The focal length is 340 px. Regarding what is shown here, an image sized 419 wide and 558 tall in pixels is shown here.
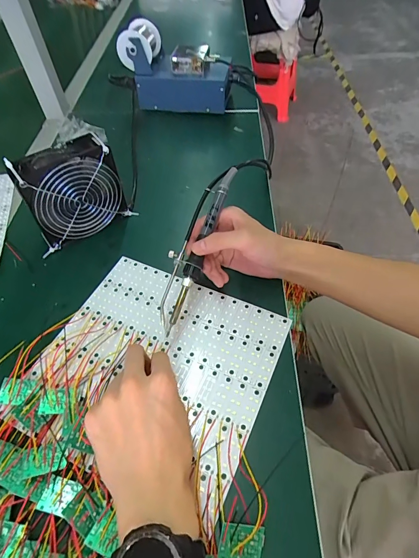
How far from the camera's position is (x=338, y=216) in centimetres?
161.0

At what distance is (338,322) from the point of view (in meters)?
0.605

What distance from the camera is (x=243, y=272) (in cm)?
43.7

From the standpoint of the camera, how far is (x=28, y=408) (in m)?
0.326

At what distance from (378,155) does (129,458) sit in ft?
7.080

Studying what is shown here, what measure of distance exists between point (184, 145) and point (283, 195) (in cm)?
109.3

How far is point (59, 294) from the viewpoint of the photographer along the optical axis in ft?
1.401

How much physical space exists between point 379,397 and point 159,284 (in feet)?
1.322

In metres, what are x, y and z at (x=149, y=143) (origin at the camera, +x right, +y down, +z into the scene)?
(-0.111, -0.251, 0.620)

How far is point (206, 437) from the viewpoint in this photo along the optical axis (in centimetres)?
31.9

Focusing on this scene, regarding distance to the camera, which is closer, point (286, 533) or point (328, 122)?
point (286, 533)

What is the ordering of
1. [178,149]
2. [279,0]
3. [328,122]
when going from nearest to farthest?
[178,149] < [279,0] < [328,122]

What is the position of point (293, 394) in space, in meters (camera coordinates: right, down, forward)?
(0.087, 0.119, 0.346)

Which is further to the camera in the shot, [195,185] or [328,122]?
[328,122]

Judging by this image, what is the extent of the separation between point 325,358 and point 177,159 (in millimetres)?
461

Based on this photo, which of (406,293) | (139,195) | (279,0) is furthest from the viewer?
(279,0)

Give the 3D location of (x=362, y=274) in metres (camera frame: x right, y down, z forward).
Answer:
(0.172, -0.005, 0.376)

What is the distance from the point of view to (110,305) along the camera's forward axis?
0.412 metres

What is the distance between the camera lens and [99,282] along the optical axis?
17.05 inches

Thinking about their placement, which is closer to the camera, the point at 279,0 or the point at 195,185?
the point at 195,185

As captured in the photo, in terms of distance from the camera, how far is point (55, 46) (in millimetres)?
1405

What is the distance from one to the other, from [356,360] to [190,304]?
1.122ft

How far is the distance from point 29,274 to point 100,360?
17.3 cm
